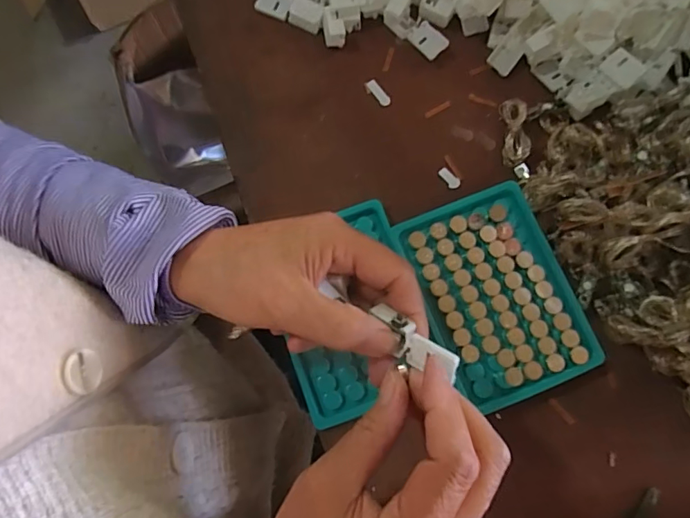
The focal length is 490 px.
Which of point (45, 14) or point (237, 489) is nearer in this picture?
point (237, 489)

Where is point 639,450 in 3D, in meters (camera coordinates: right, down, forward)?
(0.192, 0.125, 0.319)

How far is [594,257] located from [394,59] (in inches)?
8.09

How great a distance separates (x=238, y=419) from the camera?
0.35m

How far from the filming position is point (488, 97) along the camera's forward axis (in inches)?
14.61

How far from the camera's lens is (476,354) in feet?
1.00

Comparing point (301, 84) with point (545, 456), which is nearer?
point (545, 456)

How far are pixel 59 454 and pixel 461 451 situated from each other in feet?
0.60

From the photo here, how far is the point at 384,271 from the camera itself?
25.4cm

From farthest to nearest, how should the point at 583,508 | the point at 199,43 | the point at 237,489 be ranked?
the point at 199,43 > the point at 237,489 > the point at 583,508

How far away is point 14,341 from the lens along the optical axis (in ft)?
0.71

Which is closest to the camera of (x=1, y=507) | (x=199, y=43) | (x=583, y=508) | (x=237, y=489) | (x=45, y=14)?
(x=1, y=507)

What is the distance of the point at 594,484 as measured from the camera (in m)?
0.31

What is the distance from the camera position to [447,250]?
0.32m

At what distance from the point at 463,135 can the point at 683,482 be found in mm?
274

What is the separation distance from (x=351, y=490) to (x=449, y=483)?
0.157 feet

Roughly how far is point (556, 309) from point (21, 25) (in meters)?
1.56

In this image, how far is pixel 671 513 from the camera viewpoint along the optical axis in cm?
30.6

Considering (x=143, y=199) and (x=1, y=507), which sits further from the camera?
(x=143, y=199)

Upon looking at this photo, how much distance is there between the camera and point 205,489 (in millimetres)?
317

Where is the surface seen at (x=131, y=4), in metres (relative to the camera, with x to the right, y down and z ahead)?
(-0.477, -0.570, 1.090)

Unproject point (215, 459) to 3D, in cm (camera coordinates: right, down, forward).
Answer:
(-8.9, 13.7, 33.3)

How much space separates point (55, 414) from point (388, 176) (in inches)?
9.93
